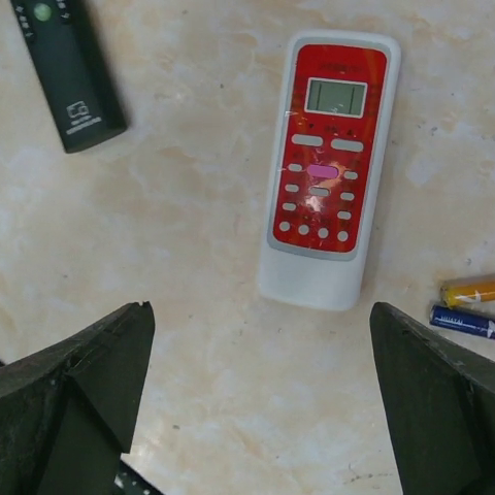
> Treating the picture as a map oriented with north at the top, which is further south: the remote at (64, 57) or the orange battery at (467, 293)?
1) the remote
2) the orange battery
2
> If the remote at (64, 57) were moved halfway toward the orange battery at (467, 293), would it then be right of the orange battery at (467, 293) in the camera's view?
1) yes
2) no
2
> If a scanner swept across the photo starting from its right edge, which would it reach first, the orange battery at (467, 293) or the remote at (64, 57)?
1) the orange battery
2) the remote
1
